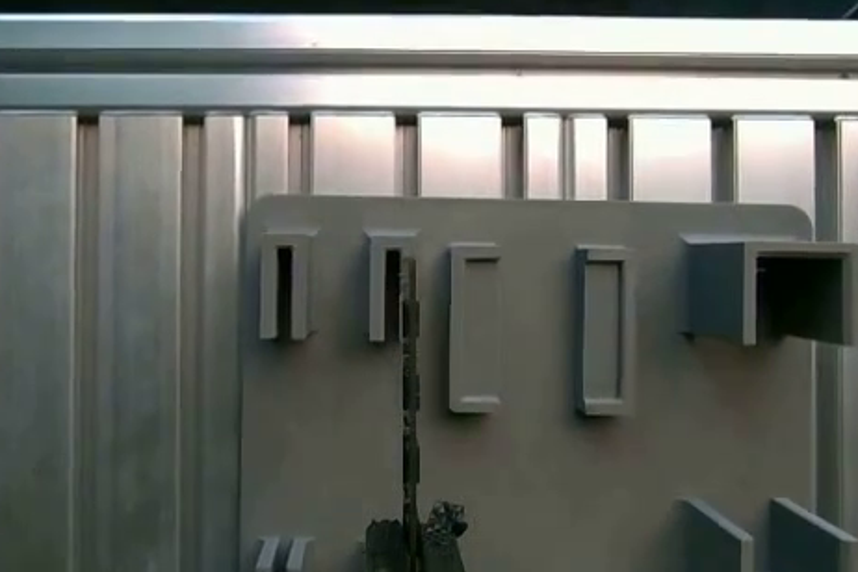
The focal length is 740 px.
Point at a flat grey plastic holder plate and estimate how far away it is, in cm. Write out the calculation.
Position in the image: (530, 491)
Edges: (244, 414), (812, 425)
Size in the image = sqrt((812 - 244)^2 + (425 - 414)^2) = 568 px
Real size ≈ 20.5 cm
Depth = focal length * real size / size in the image = 740 * 20.5 / 568 = 26.7 cm
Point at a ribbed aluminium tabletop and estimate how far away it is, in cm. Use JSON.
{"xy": [10, 342], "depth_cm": 26.9}
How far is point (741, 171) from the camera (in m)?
0.273
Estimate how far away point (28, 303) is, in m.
0.269
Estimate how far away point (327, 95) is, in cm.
27.0
